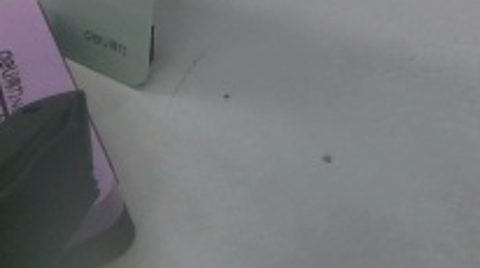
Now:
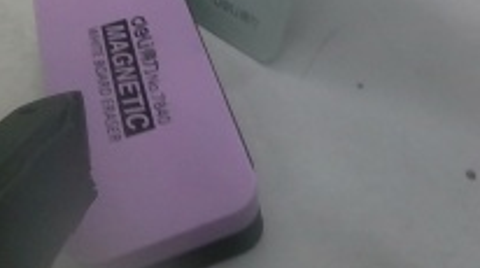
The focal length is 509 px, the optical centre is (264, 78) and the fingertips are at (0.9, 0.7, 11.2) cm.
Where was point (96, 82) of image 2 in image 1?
out of view
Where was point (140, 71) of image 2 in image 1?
[3, 97]
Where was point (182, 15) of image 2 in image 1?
[49, 46]
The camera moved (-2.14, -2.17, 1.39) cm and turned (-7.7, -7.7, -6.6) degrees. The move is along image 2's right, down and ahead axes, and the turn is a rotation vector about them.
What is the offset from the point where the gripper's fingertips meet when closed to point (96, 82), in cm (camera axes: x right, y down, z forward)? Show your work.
Same point in image 1: out of view, so can't triangulate
Depth ≈ 15.1 cm
Right of the camera = (x - centre x) × depth / focal length = (96 - 264) × 15.1 / 509 = -5.0 cm
Down from the camera = (y - centre y) × depth / focal length = (82 - 78) × 15.1 / 509 = 0.1 cm
Offset = (right, down, depth) - fingertips = (-5.0, 0.1, 15.1) - (0.9, 0.7, 11.2) = (-5.9, -0.6, 3.9) cm
Between the fingers? no
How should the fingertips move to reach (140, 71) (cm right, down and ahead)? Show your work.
Same point in image 1: (3, 97)
Lens distortion: small
Without the rotation = (3, 97) rotated by (7.7, 7.7, 6.6) degrees = (86, 4)
Disparity in y = 4 - 71 = -67 px
Pixels from centre = 4 - 78 = -74 px
Depth = (focal length × move down - pixels from centre × move ahead) / disparity = (509 × (-2.17) - (-74) × 1.39) / (-67) = (-1104.53 - (-102.86)) / (-67) = -1001.67 / (-67) = 15.0 cm
Right of the camera = (x - centre x) × depth / focal length = (140 - 264) × 15.0 / 509 = -3.7 cm
Down from the camera = (y - centre y) × depth / focal length = (71 - 78) × 15.0 / 509 = -0.2 cm
Offset = (right, down, depth) - fingertips = (-3.7, -0.2, 15.0) - (0.9, 0.7, 11.2) = (-4.6, -0.9, 3.8) cm
Between the fingers? no
